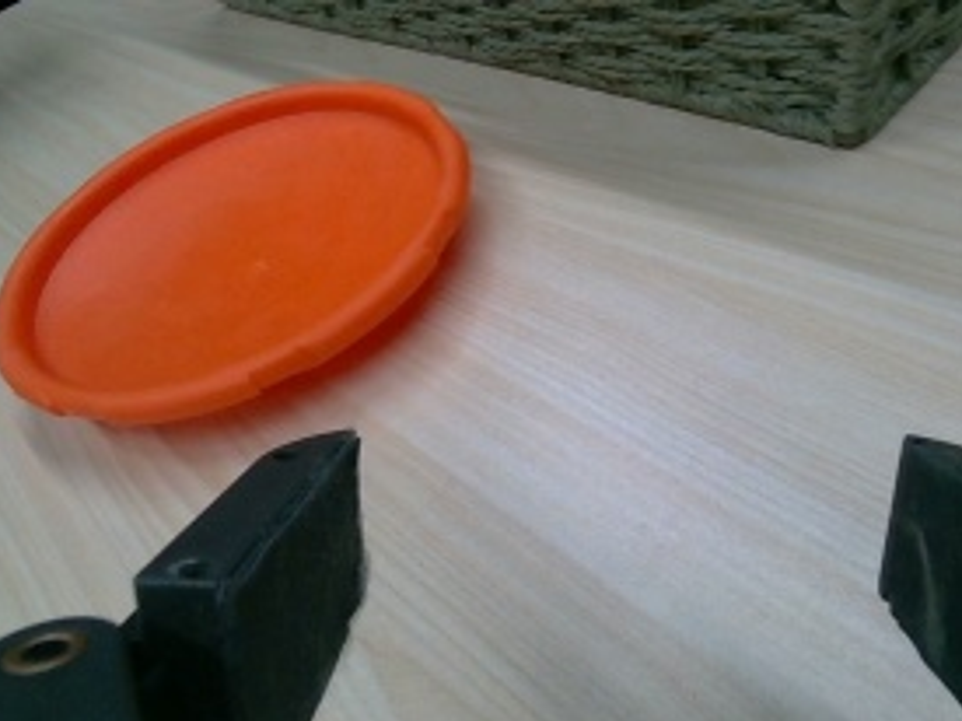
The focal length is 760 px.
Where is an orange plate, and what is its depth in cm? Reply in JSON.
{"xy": [257, 232], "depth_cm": 25.2}
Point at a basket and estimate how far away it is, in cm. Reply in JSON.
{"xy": [802, 68], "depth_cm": 20.7}
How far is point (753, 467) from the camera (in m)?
0.160
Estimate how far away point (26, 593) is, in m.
0.188
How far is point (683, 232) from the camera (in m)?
0.211
